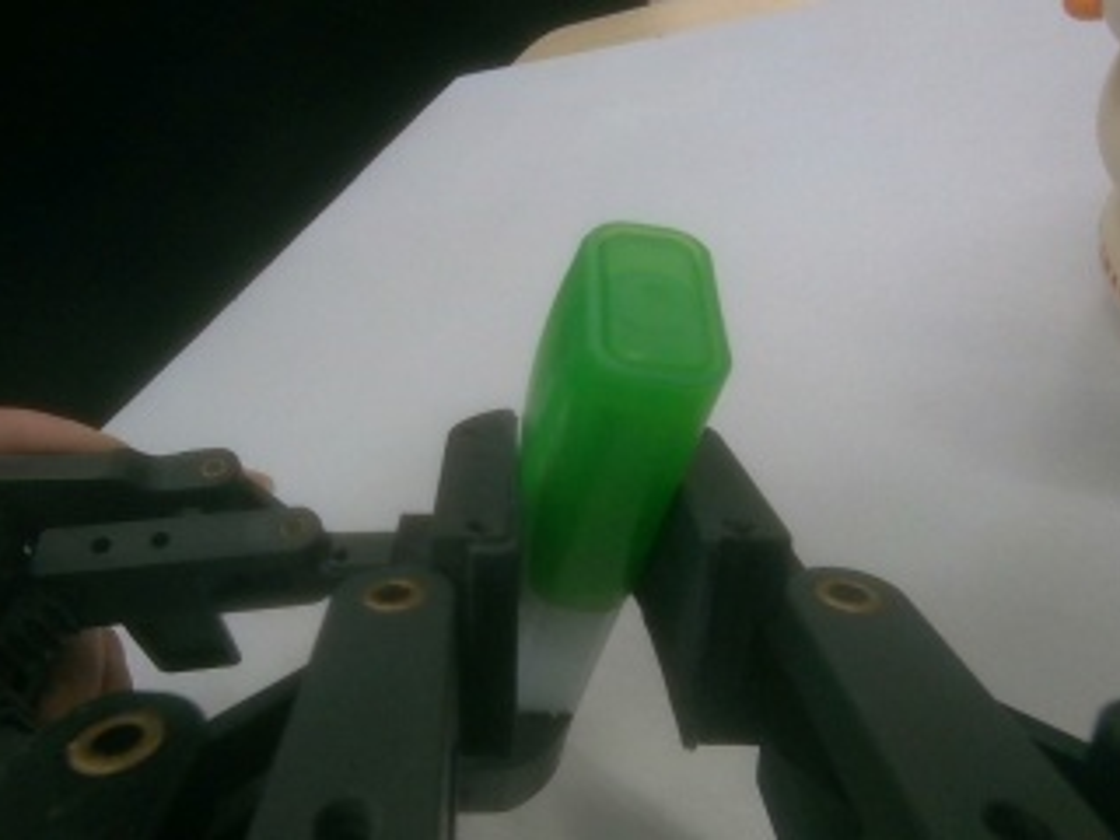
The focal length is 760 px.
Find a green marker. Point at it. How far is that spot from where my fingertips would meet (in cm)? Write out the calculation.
Where the fingertips would meet: pixel (566, 478), depth: about 11.2 cm
Green marker: pixel (635, 348), depth: about 7.3 cm
Ahead = object depth - fingertip depth = 7.3 - 11.2 = -3.9 cm
Right of the fingertips: about 0.3 cm
Down from the fingertips: about -1.5 cm
Total distance = sqrt(ahead^2 + right^2 + down^2) = sqrt((-3.9)^2 + 0.3^2 + (-1.5)^2) = 4.2 cm
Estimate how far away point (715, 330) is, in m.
0.076
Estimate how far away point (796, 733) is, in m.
0.070
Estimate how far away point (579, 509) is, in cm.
8.4
